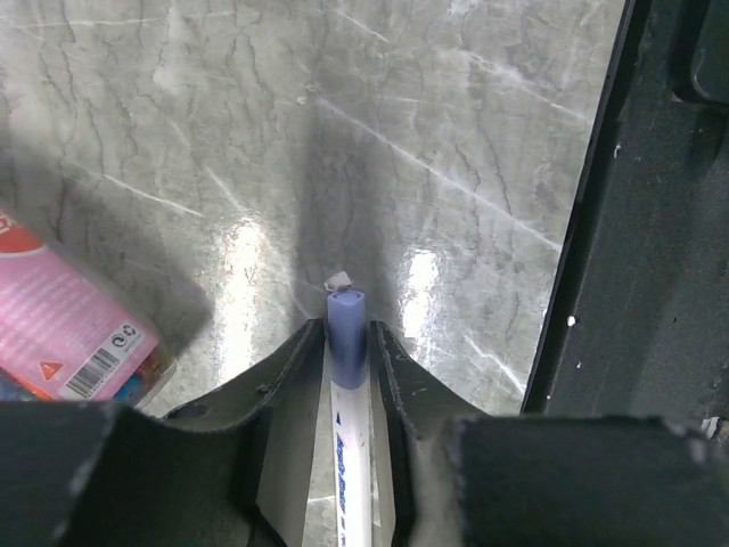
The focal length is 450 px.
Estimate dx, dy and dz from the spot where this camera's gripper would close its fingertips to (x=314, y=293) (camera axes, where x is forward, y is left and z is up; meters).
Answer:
(0.000, 0.010, 0.012)

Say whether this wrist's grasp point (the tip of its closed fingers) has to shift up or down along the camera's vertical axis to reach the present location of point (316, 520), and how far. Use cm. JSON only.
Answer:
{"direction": "down", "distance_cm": 7.9}

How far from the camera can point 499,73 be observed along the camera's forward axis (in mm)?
133

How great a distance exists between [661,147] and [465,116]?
6.5cm

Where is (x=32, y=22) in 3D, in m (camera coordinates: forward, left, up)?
(0.124, 0.092, 0.071)

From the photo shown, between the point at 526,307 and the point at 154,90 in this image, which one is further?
the point at 526,307

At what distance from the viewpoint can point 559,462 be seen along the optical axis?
32 millimetres

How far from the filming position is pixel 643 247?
0.490 ft

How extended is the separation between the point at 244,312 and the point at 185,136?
0.06 m

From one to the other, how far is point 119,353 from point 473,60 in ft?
0.42

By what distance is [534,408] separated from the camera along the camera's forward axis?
166 millimetres

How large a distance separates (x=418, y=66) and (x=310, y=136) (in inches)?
1.50

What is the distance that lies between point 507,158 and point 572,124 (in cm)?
2.3

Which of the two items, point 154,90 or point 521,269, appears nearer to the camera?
point 154,90

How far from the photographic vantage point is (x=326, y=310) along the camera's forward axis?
15.1 centimetres

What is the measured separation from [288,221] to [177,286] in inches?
1.70

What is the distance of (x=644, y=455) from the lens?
0.03 m

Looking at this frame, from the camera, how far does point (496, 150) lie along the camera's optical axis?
14.0cm

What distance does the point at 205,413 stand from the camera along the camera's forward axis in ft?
0.25

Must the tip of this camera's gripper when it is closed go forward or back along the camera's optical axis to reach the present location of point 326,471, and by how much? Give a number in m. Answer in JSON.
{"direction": "forward", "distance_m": 0.020}

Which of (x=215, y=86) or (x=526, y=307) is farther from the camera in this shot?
(x=526, y=307)

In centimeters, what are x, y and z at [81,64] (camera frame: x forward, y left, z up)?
(12.7, 8.1, 6.1)

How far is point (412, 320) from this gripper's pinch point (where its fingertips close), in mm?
24

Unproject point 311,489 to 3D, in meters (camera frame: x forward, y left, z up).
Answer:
(0.171, 0.020, -0.082)

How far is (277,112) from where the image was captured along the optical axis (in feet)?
0.44
